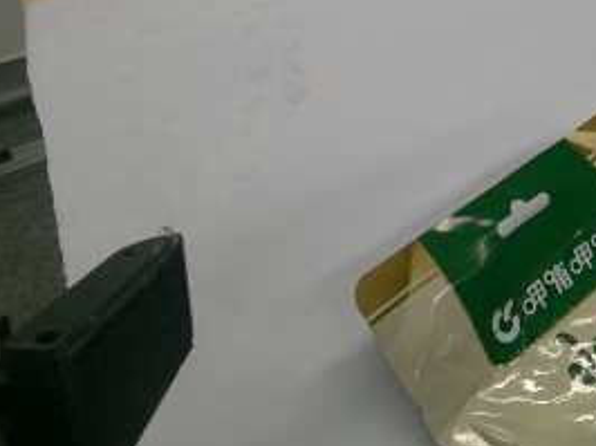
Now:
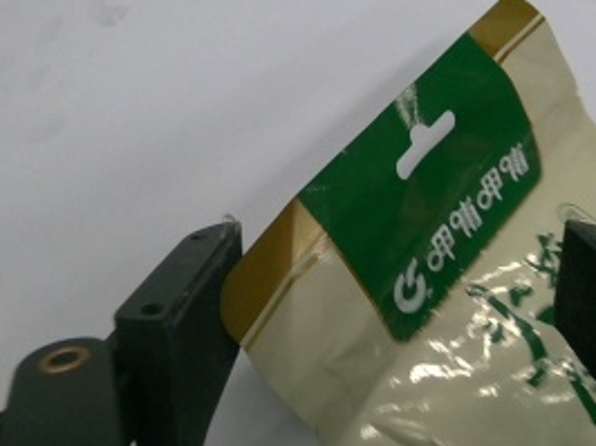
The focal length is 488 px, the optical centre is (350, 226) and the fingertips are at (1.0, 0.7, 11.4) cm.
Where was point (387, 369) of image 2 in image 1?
[483, 384]
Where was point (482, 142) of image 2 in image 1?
[575, 219]
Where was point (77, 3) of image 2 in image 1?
[274, 86]
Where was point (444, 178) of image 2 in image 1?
[540, 243]
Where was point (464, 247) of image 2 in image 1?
[556, 300]
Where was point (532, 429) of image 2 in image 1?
out of view
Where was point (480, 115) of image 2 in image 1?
[573, 198]
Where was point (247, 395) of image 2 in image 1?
[366, 361]
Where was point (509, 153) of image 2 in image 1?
out of view
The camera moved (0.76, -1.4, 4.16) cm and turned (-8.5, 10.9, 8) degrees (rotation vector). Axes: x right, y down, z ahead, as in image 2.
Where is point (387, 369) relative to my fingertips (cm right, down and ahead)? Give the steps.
Same point in image 1: (483, 384)
Lens distortion: small
Corrected for the turn = (483, 384) rotated by (8.5, -10.9, -8) degrees = (399, 291)
Disparity in y = 291 - 369 = -78 px
Pixels from centre = 291 - 226 = 65 px
Depth = (focal length * move down - pixels from centre * move ahead) / disparity = (488 * (-1.4) - 65 * 4.16) / (-78) = (-683.2 - 270.4) / (-78) = -953.6 / (-78) = 12.2 cm
Right of the camera = (x - centre x) * depth / focal length = (387 - 350) * 12.2 / 488 = 0.9 cm
Down from the camera = (y - centre y) * depth / focal length = (369 - 226) * 12.2 / 488 = 3.6 cm
Offset = (right, down, depth) - fingertips = (0.9, 3.6, 12.2) - (1.0, 0.7, 11.4) = (-0.1, 2.9, 0.8) cm
Is that point where the fingertips would close? no
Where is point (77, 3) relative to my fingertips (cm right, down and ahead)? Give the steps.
Same point in image 1: (274, 86)
Lens distortion: small
Corrected for the turn = (274, 86) rotated by (8.5, -10.9, -8) degrees = (141, 14)
Disparity in x = 141 - 77 = 64 px
Pixels from centre = 141 - 350 = -209 px
Depth = (focal length * move right - pixels from centre * move ahead) / disparity = (488 * 0.76 - (-209) * 4.16) / 64 = (370.88 - (-869.44)) / 64 = 1240.32 / 64 = 19.4 cm
Right of the camera ≈ -11.0 cm
Down from the camera ≈ -9.0 cm
Offset = (right, down, depth) - fingertips = (-11.0, -9.0, 19.4) - (1.0, 0.7, 11.4) = (-12.0, -9.7, 8.0) cm
Is that point where the fingertips would close? no
